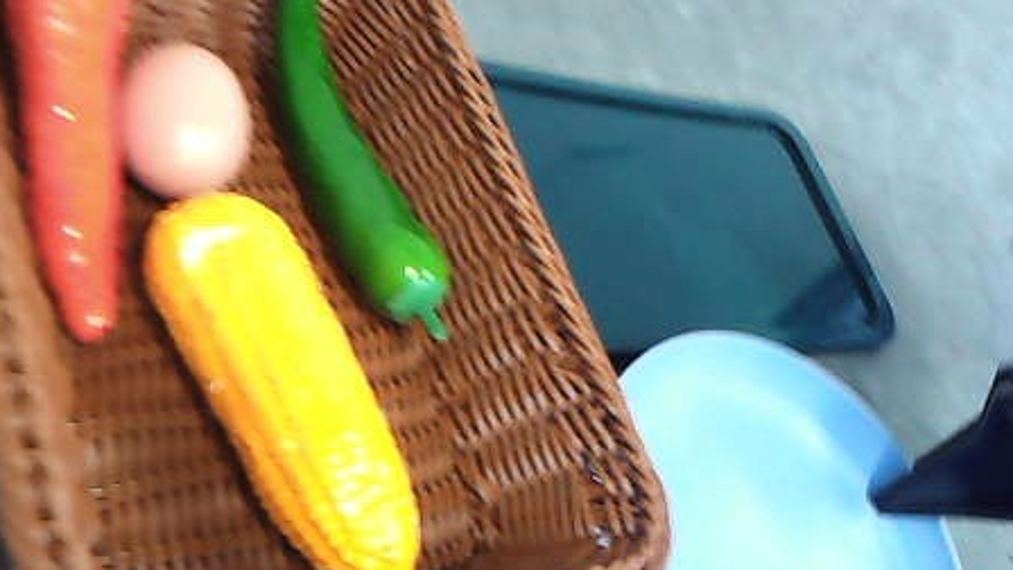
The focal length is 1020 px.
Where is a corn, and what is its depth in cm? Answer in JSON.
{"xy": [234, 281], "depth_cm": 30.7}
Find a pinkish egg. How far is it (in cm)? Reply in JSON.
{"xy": [182, 100], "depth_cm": 33.8}
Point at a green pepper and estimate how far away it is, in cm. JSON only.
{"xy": [387, 252], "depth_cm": 36.1}
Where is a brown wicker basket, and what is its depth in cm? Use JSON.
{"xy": [136, 530], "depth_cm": 30.1}
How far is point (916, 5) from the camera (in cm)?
86.0
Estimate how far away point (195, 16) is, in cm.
40.1
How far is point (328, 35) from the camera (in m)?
0.428
